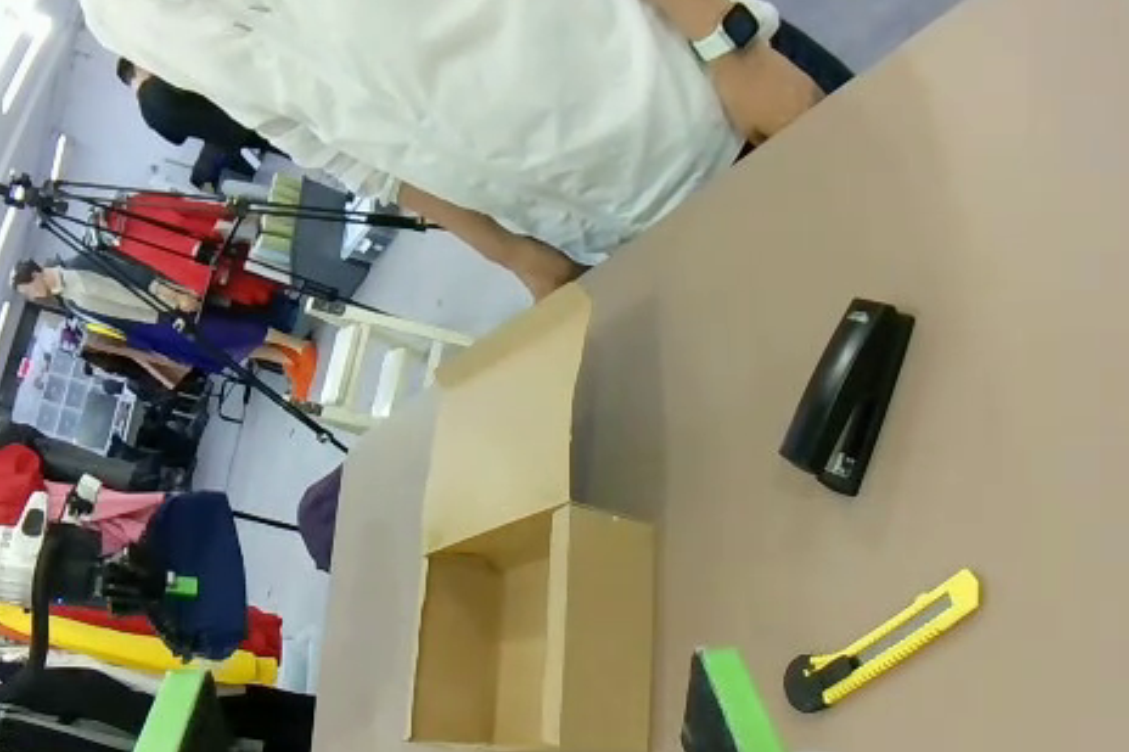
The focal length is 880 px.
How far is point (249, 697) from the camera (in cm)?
211.7
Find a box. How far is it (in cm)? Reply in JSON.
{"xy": [504, 672], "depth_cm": 82.1}
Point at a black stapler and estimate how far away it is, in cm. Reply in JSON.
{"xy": [830, 441], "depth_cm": 49.6}
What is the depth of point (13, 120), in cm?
529.7
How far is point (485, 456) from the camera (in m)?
0.788
